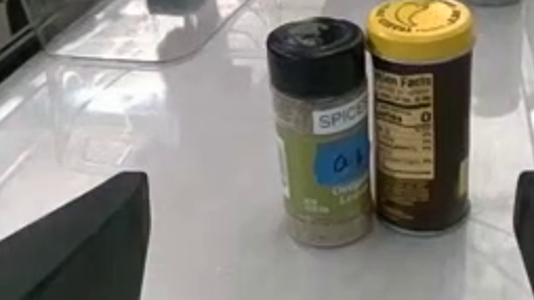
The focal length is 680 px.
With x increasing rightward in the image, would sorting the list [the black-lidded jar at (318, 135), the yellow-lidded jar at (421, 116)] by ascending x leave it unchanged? yes
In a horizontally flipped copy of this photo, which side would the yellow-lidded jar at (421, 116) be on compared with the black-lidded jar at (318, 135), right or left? left
